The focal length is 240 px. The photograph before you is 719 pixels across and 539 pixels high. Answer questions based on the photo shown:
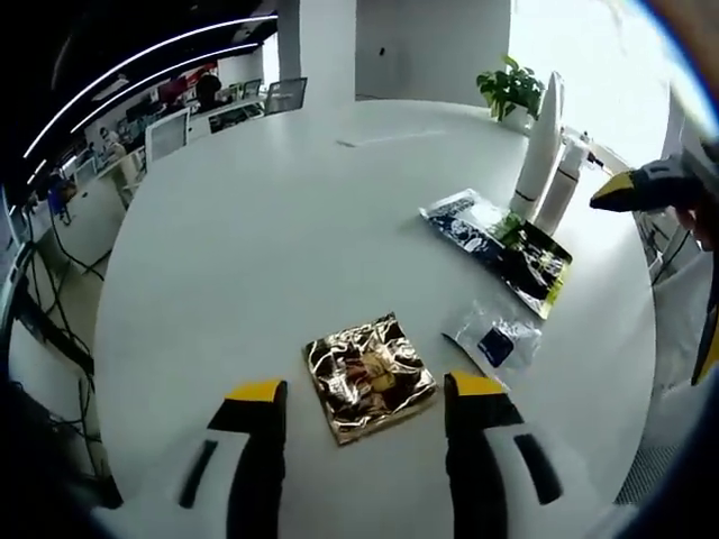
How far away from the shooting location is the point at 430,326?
14.8 centimetres

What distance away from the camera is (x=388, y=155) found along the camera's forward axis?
34.8 cm

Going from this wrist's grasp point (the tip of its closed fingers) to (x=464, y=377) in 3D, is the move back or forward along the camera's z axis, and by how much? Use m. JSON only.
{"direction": "back", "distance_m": 0.030}

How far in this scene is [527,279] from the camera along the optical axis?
169 millimetres

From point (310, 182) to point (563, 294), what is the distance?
310 mm

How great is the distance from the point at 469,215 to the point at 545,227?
10.1 centimetres

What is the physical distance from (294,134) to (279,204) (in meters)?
0.329

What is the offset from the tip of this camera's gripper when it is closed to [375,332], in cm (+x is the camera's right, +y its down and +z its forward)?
(1.0, -1.1, 1.8)

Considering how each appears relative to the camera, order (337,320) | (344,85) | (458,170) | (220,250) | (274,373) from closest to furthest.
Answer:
(274,373) → (337,320) → (220,250) → (458,170) → (344,85)

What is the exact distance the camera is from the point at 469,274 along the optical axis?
0.582 feet

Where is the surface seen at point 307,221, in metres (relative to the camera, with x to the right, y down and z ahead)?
(-0.055, -0.046, 0.223)

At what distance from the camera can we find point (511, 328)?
0.468 ft

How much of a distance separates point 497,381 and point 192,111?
3822 millimetres

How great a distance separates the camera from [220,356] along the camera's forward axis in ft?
0.423

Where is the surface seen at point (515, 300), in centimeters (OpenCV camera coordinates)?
(11.9, 2.4, 15.8)

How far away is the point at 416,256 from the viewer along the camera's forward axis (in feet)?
0.625

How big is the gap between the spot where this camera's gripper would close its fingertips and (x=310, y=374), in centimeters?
3.0

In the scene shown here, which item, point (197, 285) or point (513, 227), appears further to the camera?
point (513, 227)

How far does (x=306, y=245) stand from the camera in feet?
0.657

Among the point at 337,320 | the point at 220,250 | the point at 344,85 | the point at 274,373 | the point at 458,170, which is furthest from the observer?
the point at 344,85

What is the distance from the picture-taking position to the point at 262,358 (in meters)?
0.131

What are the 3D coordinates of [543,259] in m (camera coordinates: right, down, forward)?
(0.176, -0.009, 0.184)

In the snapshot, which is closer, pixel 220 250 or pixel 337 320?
pixel 337 320

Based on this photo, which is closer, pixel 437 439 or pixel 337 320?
pixel 437 439

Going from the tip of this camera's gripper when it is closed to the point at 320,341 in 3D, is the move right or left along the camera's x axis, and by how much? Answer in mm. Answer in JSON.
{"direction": "left", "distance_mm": 24}

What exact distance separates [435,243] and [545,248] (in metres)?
0.128

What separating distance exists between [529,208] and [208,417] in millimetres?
345
